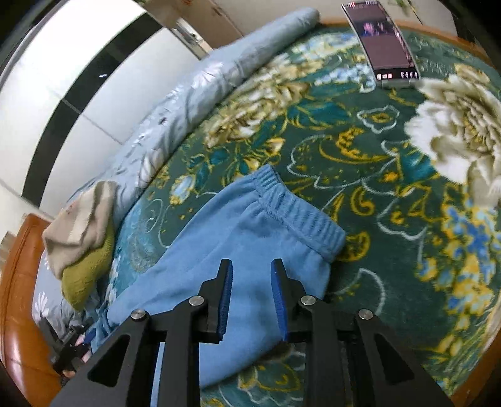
1. Work out the camera-relative left/right, up/down and forward/back move that takes the light blue garment @ (x=254, y=222) to the spot where the elastic waistband @ (x=313, y=228) is.
0.05 m to the right / 0.00 m down / 0.03 m back
2. Is the measured width of the elastic waistband @ (x=313, y=228) above 0.01 m? Yes or no?
yes
